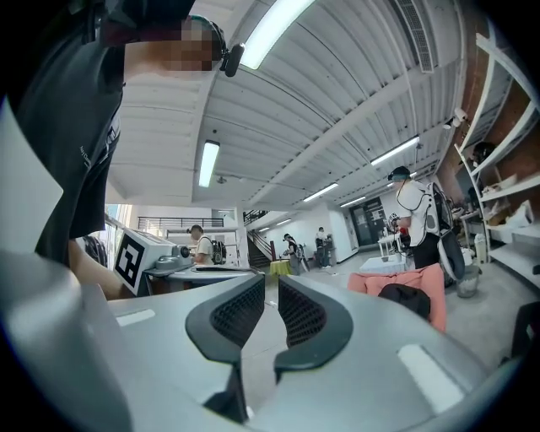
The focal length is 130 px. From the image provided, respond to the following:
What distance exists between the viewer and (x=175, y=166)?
7.047 ft

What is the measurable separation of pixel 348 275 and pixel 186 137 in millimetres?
4987

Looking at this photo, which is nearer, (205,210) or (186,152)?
(186,152)

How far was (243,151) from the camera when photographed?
2.23 meters

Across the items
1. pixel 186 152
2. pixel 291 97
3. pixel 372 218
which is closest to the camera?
pixel 291 97

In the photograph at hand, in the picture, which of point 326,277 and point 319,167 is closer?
point 319,167

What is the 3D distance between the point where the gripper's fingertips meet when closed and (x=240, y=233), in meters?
4.04

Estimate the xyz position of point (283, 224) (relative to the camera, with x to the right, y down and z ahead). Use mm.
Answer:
(560, 533, 5904)

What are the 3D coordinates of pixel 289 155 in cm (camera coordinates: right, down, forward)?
(39.7, -122.6, 255.4)

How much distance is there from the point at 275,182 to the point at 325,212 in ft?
9.66

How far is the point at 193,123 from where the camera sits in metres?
1.28

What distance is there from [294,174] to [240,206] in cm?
207.9

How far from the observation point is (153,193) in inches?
109.61

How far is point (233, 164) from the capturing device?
2558 millimetres

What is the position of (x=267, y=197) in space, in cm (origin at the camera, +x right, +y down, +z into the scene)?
(-11.1, -57.3, 440.5)

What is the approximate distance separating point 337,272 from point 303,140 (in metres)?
3.96

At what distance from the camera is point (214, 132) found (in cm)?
167.2

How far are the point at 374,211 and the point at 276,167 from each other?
5.20 m

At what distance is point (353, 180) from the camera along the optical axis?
411.4 centimetres

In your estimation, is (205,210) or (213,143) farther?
(205,210)

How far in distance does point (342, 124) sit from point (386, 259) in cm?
221.5

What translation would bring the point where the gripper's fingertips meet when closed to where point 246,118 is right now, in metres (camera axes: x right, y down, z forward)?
(-0.343, -1.422, 1.469)

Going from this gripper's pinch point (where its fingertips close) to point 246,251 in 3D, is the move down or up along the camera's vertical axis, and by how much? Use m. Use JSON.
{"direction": "down", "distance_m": 1.135}

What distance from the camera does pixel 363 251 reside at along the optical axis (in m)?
5.33

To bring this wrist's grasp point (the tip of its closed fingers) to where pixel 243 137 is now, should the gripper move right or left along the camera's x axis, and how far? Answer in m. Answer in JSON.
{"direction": "left", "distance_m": 0.454}

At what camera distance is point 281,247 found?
5663 mm

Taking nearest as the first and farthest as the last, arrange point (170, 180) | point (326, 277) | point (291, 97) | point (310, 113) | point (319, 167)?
point (291, 97) → point (310, 113) → point (170, 180) → point (319, 167) → point (326, 277)
